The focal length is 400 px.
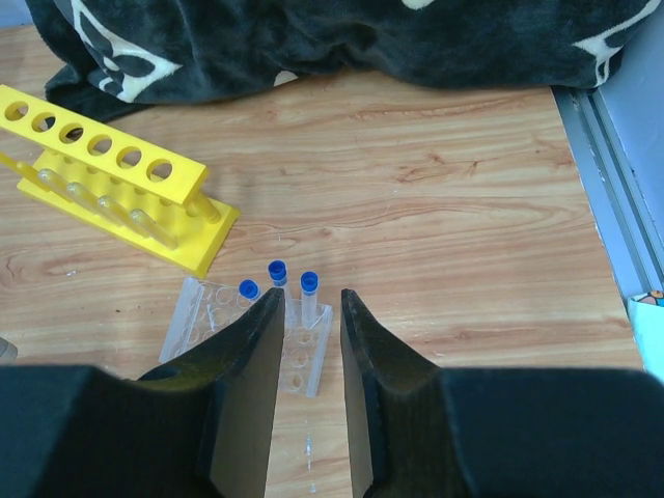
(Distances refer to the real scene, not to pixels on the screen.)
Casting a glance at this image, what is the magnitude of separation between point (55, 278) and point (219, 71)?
0.264m

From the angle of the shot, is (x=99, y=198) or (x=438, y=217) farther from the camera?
(x=438, y=217)

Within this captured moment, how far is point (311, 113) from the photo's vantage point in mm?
451

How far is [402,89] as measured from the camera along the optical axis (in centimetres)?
45.5

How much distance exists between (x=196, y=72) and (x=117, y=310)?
0.803 feet

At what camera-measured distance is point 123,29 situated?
362mm

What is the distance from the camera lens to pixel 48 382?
3.3cm

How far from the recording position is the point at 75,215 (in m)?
0.413

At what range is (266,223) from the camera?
1.341 feet

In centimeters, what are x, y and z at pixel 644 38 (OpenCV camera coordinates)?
(32.4, -21.3, 41.1)

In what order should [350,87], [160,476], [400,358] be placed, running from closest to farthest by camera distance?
[160,476] < [400,358] < [350,87]

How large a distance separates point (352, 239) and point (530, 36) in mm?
248

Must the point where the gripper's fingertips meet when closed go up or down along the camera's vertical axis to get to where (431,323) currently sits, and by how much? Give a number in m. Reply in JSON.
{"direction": "down", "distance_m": 0.050}

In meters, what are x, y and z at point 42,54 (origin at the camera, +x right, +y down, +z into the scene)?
(-0.364, -0.244, 0.507)

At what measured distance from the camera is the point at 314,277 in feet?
0.973

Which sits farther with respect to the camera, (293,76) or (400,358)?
(293,76)

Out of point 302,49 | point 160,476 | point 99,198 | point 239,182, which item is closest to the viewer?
point 160,476

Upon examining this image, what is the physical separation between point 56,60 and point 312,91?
1.089ft

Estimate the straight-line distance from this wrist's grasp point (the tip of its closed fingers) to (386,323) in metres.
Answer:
0.231

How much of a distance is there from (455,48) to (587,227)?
8.35 inches

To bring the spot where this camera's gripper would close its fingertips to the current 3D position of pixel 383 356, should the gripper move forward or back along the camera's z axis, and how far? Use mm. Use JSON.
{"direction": "back", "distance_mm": 64}

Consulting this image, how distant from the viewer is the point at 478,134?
16.89 inches

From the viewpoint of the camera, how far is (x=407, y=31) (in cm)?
34.4

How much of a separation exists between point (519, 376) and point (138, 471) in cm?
4.0

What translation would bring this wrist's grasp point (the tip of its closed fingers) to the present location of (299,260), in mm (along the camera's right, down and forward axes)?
(-22, -5, 244)

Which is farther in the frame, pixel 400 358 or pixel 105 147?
pixel 105 147

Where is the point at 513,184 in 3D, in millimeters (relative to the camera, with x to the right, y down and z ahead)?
(186, -63, 407)
